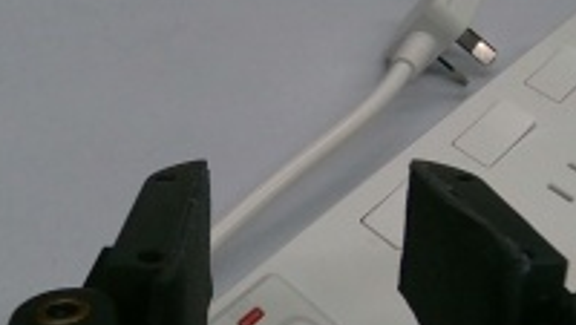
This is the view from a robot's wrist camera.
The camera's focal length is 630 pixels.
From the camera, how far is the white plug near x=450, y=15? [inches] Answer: Somewhere near 9.0 inches.
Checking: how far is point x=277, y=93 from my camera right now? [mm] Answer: Looks like 241 millimetres.
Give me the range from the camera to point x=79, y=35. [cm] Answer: Its depth is about 25.3 centimetres.
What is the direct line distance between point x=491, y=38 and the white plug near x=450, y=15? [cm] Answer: Roughly 5.7 centimetres.
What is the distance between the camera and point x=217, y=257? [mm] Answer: Roughly 189 millimetres from the viewpoint.
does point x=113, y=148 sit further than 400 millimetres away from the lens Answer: no
